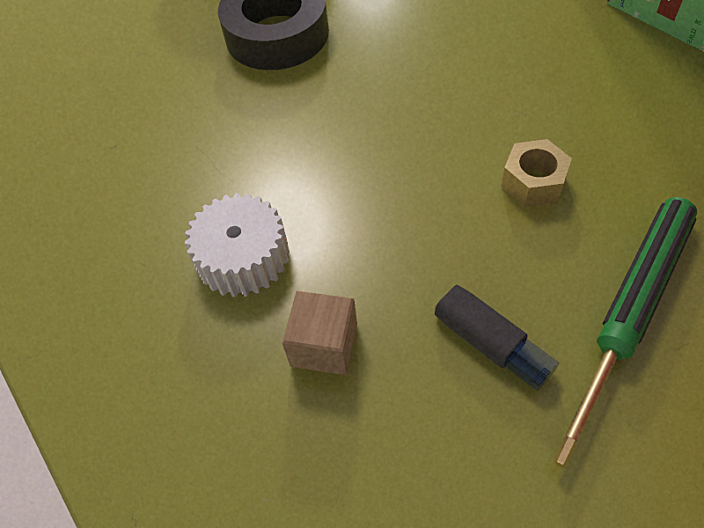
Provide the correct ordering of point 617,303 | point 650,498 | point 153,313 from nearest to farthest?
point 650,498 < point 617,303 < point 153,313

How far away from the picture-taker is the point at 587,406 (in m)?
0.24

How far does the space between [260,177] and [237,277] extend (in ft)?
0.22

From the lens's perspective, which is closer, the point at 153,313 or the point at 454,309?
the point at 454,309

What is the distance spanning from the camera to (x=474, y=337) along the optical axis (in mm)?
256

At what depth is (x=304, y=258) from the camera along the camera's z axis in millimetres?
292

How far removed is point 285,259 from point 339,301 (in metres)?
0.04

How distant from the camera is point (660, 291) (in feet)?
0.85

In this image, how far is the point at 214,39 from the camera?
37.4cm

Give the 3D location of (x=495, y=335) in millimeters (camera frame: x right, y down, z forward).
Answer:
(54, 27, 254)

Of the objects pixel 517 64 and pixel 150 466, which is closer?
pixel 150 466

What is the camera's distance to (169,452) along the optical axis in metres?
0.25

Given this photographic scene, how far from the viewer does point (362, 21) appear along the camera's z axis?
1.227 ft

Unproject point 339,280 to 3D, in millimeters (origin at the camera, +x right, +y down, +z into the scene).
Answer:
(-5, 7, 285)

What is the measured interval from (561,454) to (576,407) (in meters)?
0.03

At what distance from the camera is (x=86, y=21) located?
15.37 inches

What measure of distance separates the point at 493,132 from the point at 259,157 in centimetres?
11.3

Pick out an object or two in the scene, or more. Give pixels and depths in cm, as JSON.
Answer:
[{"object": "screwdriver", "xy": [634, 304], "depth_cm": 25.4}, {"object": "cube", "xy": [320, 333], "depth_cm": 24.7}]
